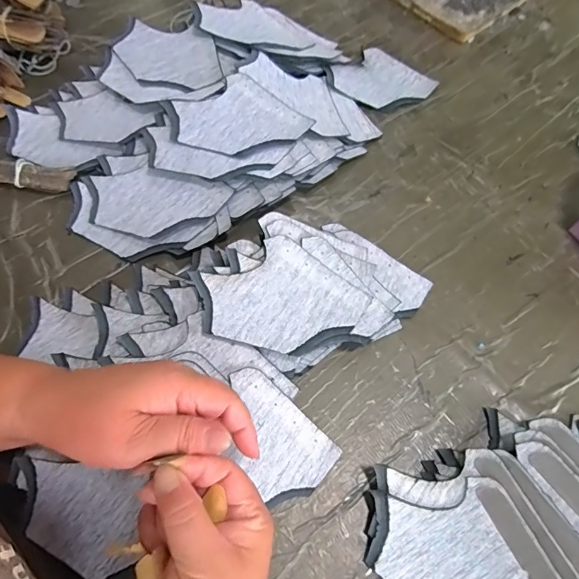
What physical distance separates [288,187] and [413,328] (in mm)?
183

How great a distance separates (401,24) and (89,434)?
0.61 m

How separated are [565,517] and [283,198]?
0.34 metres

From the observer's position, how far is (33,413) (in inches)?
9.32

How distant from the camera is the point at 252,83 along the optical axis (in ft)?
1.47

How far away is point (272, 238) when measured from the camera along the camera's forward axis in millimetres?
376

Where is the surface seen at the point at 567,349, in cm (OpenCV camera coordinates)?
(25.0, 5.4, 37.9)

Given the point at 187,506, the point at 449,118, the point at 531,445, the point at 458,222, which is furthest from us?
the point at 449,118

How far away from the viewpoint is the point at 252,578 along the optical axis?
228 mm

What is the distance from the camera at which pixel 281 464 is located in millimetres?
325

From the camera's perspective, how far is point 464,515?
12.06 inches

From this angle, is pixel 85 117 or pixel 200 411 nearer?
pixel 200 411

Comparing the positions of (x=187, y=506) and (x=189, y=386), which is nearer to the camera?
(x=187, y=506)

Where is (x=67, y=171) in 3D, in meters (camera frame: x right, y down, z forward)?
(-0.216, -0.115, 0.412)

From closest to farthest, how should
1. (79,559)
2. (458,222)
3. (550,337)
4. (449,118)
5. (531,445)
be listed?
(79,559)
(531,445)
(550,337)
(458,222)
(449,118)

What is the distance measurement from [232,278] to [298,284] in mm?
57

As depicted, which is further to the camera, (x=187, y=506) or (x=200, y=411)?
(x=200, y=411)

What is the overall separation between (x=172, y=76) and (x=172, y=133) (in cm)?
8.4

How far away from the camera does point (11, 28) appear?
46.4cm

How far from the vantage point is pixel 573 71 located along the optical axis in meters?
0.54

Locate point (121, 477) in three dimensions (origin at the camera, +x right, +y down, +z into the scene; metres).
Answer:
(-0.124, 0.139, 0.313)

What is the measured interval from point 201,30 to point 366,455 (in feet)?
1.54

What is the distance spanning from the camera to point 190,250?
395mm
